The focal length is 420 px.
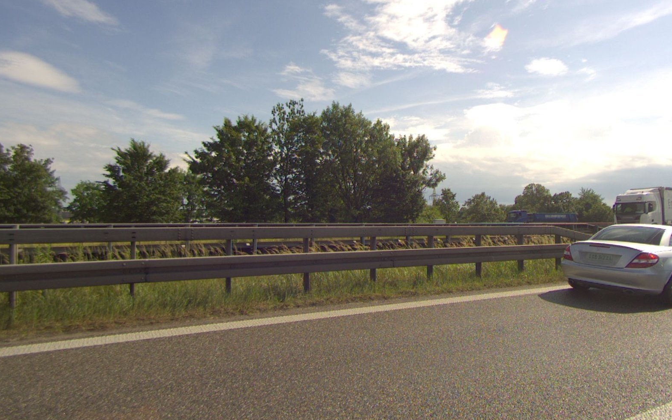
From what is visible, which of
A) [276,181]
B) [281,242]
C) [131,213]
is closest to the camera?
[281,242]

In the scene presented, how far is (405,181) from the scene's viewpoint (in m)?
35.7

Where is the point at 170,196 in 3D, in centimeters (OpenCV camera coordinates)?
(-1416, -112, 3661)

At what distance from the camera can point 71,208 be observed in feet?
241

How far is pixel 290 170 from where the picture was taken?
105 ft

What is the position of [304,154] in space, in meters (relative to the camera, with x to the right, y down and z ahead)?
(-2.35, -3.97, 31.56)

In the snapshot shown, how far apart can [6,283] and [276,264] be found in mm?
3333

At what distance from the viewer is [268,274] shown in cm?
748

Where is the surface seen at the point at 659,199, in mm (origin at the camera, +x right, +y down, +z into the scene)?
(26652, -823, 33840)

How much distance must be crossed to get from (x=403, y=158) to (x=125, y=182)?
23.6 m

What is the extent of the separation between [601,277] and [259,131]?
27.5 metres

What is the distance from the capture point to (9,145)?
118ft

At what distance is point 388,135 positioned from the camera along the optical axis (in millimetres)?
33088

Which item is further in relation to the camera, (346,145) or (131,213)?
(131,213)

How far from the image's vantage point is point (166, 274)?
591 centimetres

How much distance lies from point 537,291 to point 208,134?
90.7 feet

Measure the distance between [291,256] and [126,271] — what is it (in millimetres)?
2310

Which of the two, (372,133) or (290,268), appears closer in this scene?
(290,268)

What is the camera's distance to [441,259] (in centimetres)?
813

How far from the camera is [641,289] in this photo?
255 inches

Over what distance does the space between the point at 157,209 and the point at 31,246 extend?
107 ft

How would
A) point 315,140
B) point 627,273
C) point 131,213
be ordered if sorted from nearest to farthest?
point 627,273 < point 315,140 < point 131,213

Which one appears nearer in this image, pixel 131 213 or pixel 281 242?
pixel 281 242
